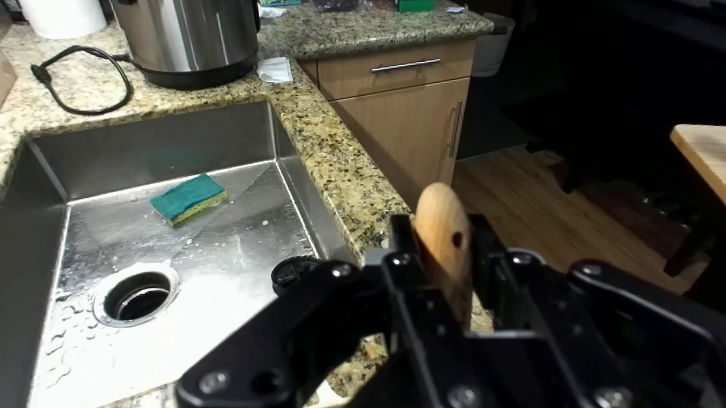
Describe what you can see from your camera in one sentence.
A gripper holds a wooden handle with a hole near its end beside a stainless-steel sink containing a sponge, set in a speckled granite counter with a metal appliance on it and wooden cabinets beyond.
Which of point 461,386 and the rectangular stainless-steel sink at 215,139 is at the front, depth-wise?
point 461,386
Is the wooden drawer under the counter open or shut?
The drawer is shut.
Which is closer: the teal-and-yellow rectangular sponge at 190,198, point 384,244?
point 384,244
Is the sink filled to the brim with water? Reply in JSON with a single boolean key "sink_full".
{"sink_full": false}
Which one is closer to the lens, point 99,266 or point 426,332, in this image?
point 426,332
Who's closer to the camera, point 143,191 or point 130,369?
point 130,369
